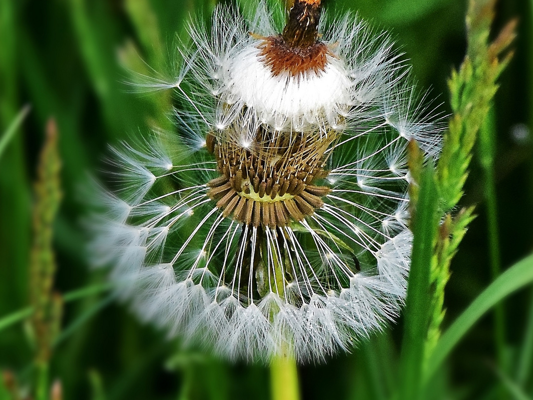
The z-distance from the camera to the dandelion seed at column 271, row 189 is 15.3 centimetres.
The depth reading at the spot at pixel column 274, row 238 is 15.5 centimetres.
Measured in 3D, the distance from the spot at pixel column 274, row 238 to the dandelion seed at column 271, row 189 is 0.6 centimetres.
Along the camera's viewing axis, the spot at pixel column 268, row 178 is 15.2 centimetres out.
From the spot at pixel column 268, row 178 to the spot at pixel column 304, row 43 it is 1.6 centimetres.
